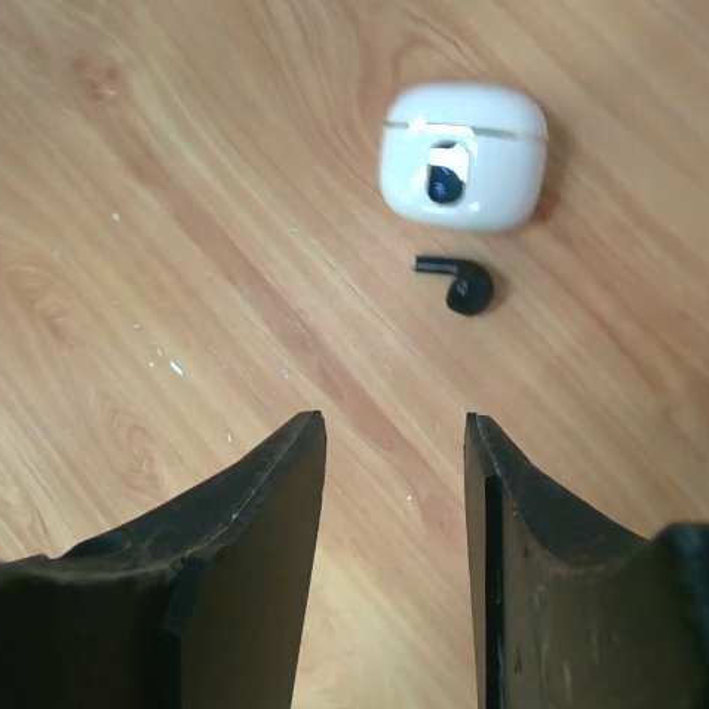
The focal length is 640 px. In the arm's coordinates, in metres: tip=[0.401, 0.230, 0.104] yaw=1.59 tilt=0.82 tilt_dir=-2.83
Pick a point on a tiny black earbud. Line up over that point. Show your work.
Tiny black earbud: pixel (467, 300)
Spot straight below the gripper: (469, 379)
Gap right in the picture ≈ 0.002 m
Gap up in the picture ≈ 0.029 m
Picture right, in the arm's axes = (cos(yaw), sin(yaw)) = (cos(1.59), sin(1.59)) = (-0.019, 1.000)
Picture up, in the arm's axes = (-sin(yaw), cos(yaw)) = (-1.000, -0.019)
Move = gap right × picture right + gap up × picture up = 0.002 × (-0.019, 1.000) + 0.029 × (-1.000, -0.019) = (-0.029, 0.001) m
New position = tip + move = (0.401, 0.230) + (-0.029, 0.001) = (0.372, 0.231) m
Distance to move = √((-0.029)² + 0.001²) = 0.029 m
Lined up to begin with (within 0.02 m)? 0.029 ≥ 0.02, so no
